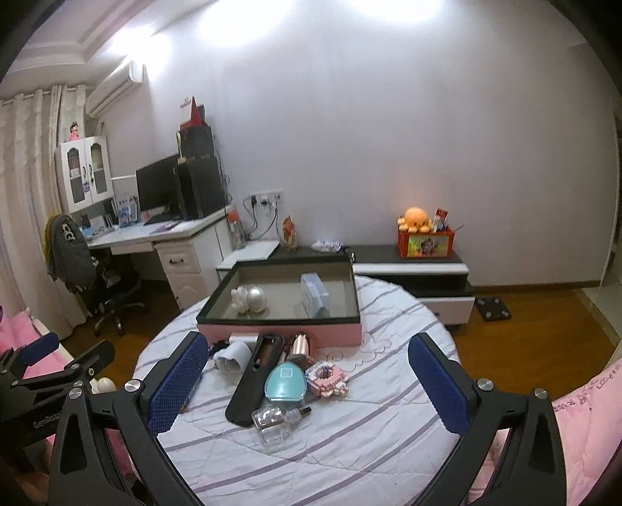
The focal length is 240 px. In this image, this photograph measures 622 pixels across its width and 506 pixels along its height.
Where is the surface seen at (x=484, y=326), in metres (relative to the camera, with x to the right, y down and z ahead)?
(1.142, 0.384, 1.186)

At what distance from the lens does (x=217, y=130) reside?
4.545 feet

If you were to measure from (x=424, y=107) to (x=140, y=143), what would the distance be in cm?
221.4

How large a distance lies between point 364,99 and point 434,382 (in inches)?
59.92

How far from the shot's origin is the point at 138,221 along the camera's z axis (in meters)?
1.81

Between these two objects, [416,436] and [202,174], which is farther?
[202,174]

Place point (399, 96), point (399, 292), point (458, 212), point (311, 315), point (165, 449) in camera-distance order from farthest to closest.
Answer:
point (458, 212) > point (399, 96) > point (399, 292) > point (311, 315) > point (165, 449)

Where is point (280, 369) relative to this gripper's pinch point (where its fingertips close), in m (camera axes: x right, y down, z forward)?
(-0.037, 0.105, 0.180)

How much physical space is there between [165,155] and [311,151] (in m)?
1.19

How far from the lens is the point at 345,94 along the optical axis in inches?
45.44

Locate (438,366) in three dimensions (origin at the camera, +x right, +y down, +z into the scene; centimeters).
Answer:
(5.1, 3.9, 7.7)

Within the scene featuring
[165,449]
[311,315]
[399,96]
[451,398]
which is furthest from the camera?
[399,96]

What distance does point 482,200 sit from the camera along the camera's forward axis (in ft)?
4.06

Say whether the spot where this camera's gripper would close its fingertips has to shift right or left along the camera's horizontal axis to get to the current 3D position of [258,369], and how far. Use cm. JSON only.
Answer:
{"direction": "left", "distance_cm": 6.8}

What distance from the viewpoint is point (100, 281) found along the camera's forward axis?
134.6 centimetres

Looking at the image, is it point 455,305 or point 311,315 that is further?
point 455,305

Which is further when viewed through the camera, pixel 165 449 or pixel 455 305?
pixel 455 305

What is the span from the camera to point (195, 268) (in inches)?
49.07

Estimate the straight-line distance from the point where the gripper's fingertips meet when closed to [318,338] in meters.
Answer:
0.25

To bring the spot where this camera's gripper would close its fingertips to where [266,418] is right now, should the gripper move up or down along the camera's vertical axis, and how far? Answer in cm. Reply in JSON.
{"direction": "down", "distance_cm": 14.8}

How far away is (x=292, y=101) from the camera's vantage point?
1.23 metres

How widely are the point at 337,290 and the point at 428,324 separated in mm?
211

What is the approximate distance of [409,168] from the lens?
4.209 ft

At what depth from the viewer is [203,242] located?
1.29 metres

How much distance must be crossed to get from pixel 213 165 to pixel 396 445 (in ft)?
5.34

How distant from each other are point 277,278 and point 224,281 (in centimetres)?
13.5

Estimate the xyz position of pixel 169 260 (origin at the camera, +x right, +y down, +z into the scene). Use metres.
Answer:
(-0.808, -0.034, 1.253)
